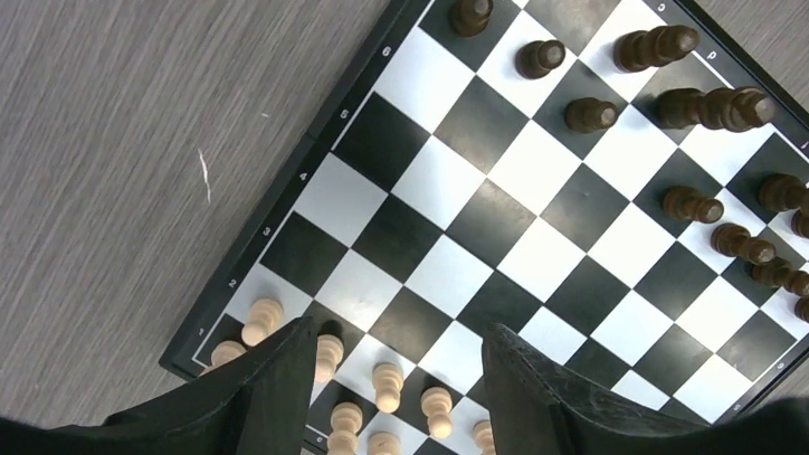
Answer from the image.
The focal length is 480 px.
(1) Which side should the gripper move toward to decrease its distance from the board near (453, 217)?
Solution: right
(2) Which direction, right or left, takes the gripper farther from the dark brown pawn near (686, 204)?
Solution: left
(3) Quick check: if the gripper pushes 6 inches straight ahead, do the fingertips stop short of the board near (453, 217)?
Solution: nope
